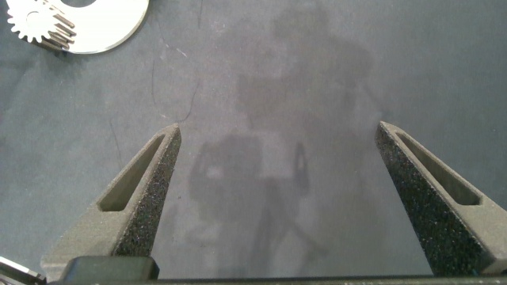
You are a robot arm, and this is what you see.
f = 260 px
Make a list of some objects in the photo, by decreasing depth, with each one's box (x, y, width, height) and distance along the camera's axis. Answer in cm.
- silver metal ring: [51, 0, 98, 54]; 26.0 cm
- silver metal gear: [7, 0, 69, 50]; 23.2 cm

